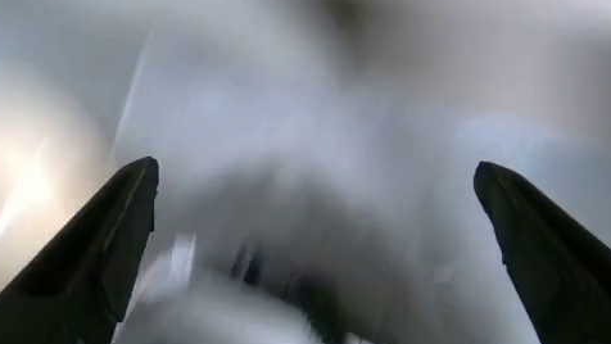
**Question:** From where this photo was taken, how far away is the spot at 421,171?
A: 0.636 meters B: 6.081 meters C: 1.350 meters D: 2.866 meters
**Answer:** A: 0.636 meters

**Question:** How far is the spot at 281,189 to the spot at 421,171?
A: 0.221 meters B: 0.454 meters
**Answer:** A: 0.221 meters

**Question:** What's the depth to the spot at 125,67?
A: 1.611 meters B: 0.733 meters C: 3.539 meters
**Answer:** B: 0.733 meters

